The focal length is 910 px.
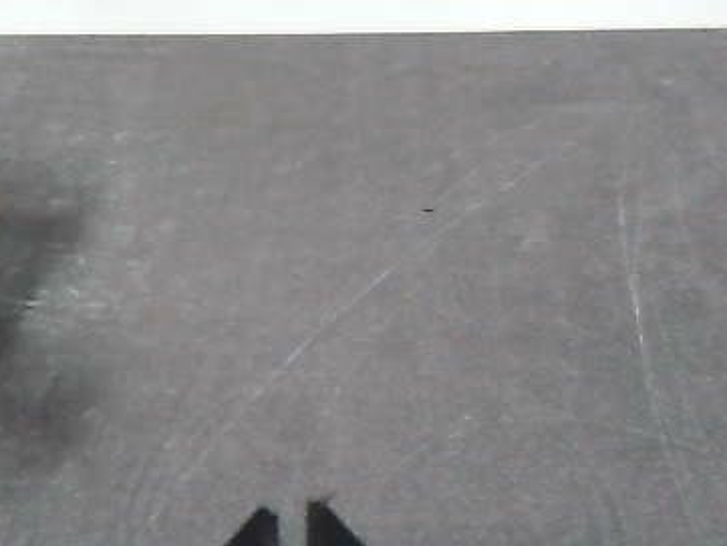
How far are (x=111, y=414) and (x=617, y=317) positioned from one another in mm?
205

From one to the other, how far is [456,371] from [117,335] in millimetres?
134

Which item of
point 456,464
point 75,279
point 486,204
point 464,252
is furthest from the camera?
point 486,204

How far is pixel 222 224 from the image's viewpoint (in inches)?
17.17

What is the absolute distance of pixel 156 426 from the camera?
1.014ft

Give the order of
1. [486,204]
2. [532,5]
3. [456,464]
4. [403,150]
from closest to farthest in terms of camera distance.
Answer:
[456,464], [486,204], [403,150], [532,5]

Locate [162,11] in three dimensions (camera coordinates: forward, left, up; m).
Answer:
(0.684, 0.151, 0.197)

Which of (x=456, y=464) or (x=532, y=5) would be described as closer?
(x=456, y=464)

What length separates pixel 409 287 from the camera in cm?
39.3

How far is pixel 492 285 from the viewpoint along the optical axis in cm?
39.8

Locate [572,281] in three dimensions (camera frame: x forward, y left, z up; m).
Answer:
(0.403, -0.090, -0.004)

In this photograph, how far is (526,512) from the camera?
11.16 inches

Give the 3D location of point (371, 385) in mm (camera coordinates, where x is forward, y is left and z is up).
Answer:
(334, -3, -42)

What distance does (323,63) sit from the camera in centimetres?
64.6

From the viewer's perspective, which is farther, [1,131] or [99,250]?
[1,131]

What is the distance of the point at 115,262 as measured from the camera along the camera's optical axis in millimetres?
402

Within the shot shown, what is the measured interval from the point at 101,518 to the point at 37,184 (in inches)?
9.72

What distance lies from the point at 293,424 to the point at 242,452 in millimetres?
22

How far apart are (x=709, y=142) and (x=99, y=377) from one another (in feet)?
1.24

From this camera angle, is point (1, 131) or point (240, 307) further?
point (1, 131)

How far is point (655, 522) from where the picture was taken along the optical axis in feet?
0.93

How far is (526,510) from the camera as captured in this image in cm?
28.4

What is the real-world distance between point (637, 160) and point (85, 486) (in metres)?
0.36
